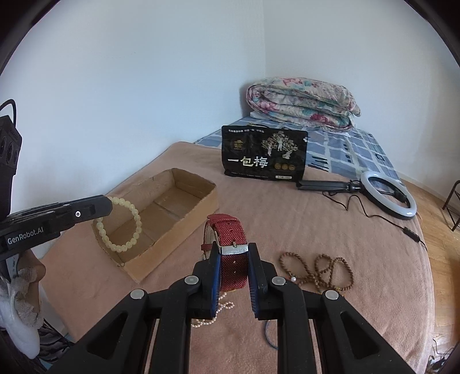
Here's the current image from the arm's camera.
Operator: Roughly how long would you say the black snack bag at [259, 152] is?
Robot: ~23.2 centimetres.
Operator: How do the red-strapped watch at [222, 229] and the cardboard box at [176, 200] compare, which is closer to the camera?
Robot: The red-strapped watch.
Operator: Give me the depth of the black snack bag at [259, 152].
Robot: ~46.9 centimetres.
